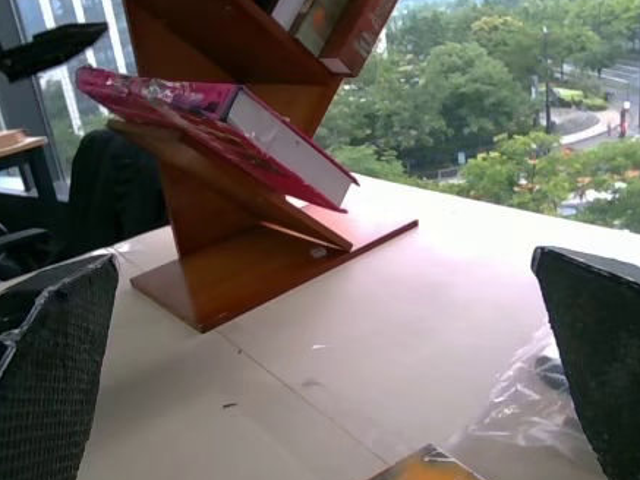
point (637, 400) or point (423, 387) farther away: point (423, 387)
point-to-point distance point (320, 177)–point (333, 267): 14 cm
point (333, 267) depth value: 58 cm
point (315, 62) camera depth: 52 cm
